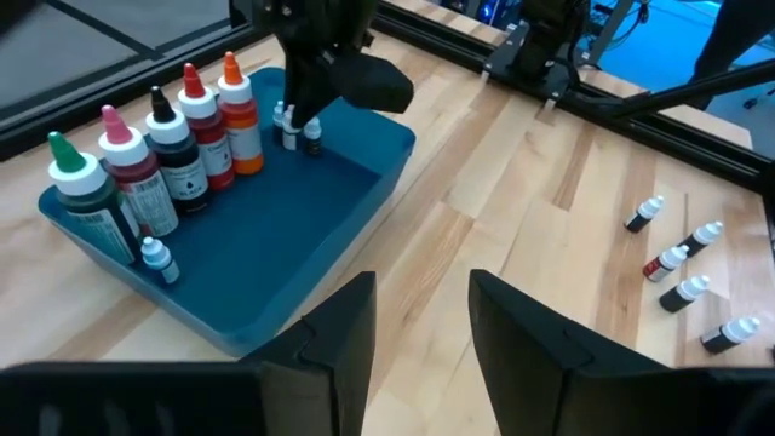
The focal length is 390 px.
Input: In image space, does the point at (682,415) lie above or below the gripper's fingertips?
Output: In the picture, the point at (682,415) is below the gripper's fingertips.
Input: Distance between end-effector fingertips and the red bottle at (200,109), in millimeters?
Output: Something like 282 mm.
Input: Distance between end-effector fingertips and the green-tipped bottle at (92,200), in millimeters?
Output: Something like 258 mm.
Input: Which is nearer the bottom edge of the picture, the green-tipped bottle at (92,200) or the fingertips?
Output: The fingertips are closer to the bottom edge than the green-tipped bottle at (92,200).
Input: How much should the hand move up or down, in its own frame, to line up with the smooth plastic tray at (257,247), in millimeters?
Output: Shift 86 mm down.
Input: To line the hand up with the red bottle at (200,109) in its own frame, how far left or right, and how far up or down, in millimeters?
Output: It's 163 mm left and 33 mm up in the gripper's frame.
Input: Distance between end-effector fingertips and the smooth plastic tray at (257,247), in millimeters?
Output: Something like 272 mm.
